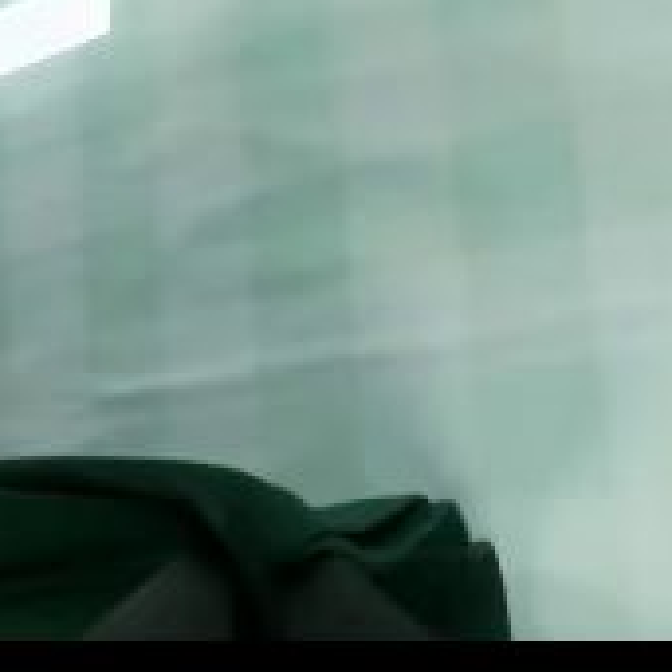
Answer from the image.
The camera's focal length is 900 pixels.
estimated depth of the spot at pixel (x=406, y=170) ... 330 millimeters
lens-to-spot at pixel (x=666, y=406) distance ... 286 millimeters
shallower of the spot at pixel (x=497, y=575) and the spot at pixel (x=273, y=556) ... The spot at pixel (x=273, y=556)
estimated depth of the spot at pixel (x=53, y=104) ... 393 millimeters
